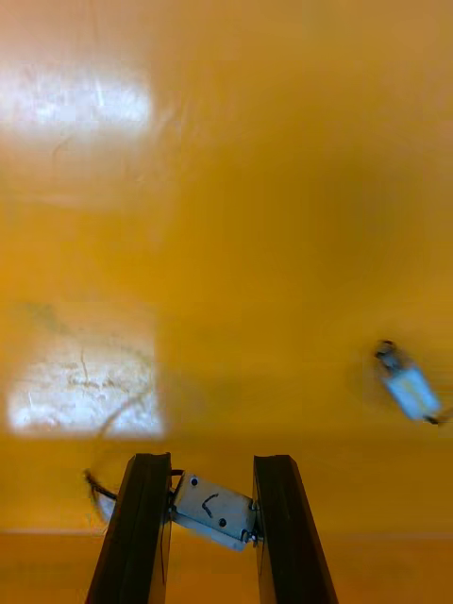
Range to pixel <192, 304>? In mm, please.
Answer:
114 millimetres or so.
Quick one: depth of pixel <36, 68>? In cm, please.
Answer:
Pixel <36, 68> sits about 9.0 centimetres away.
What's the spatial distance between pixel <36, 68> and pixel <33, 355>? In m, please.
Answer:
Around 0.082 metres, point to point.
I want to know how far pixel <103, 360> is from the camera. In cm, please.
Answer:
I'd say 12.0 centimetres.
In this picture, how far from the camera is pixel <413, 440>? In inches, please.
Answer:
That's 5.3 inches.
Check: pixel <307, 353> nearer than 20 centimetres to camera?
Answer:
yes
